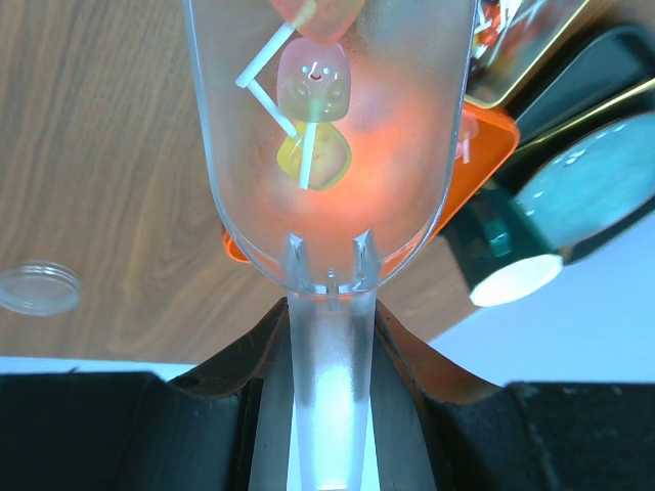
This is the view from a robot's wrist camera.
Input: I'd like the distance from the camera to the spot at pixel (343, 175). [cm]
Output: Its depth is about 10.8 cm.
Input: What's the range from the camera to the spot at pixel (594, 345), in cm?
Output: It's roughly 55.7 cm from the lens.
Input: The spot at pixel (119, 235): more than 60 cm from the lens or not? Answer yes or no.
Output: no
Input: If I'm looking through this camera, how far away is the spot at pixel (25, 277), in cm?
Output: 35.8 cm from the camera.
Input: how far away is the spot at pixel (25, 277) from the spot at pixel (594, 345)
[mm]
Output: My estimate is 680 mm.
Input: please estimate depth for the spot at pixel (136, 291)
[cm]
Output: Looks like 42.3 cm.
